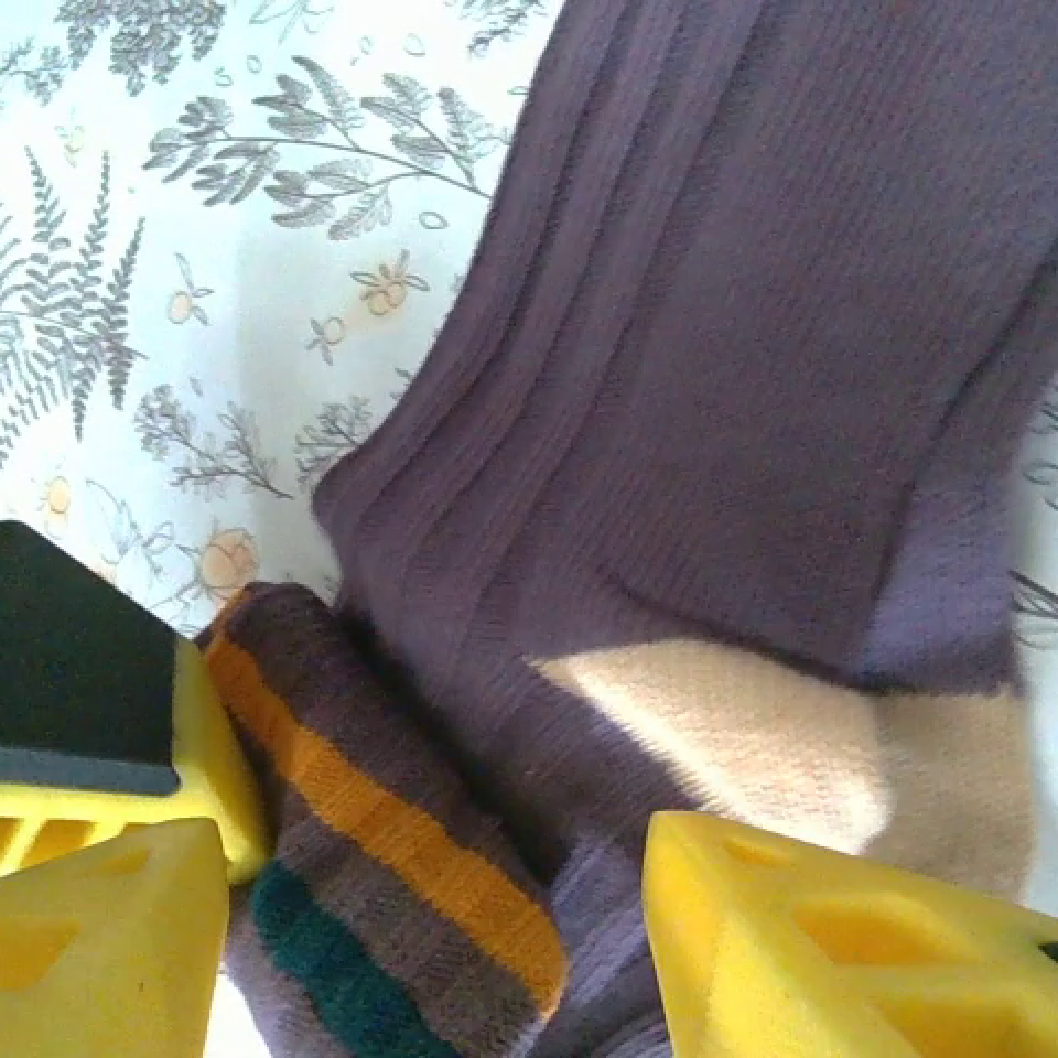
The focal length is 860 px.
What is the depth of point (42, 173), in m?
0.250
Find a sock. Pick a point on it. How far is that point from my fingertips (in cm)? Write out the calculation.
Where the fingertips would meet: pixel (436, 856), depth ≈ 9.3 cm
Sock: pixel (666, 530), depth ≈ 13.3 cm
Ahead = object depth - fingertip depth = 13.3 - 9.3 = 4.0 cm
Right of the fingertips ≈ 3.6 cm
Down from the fingertips ≈ -3.5 cm
Distance = sqrt(ahead^2 + right^2 + down^2) = sqrt(4.0^2 + 3.6^2 + (-3.5)^2) = 6.4 cm
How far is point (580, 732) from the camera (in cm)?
13.3
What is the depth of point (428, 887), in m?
0.123
